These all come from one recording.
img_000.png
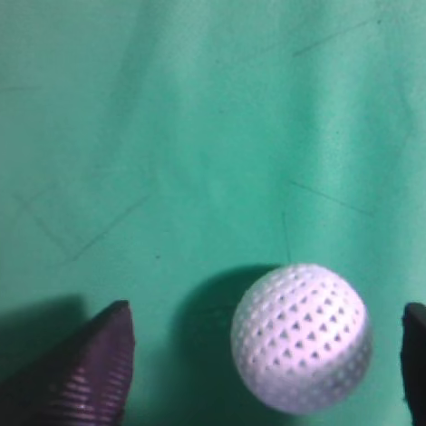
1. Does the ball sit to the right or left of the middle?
right
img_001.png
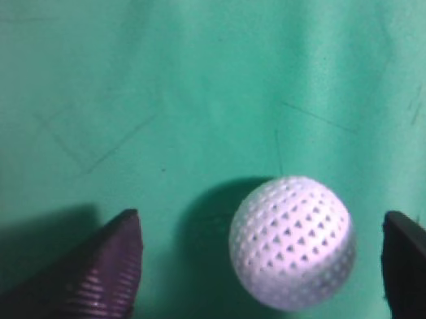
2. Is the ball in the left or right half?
right
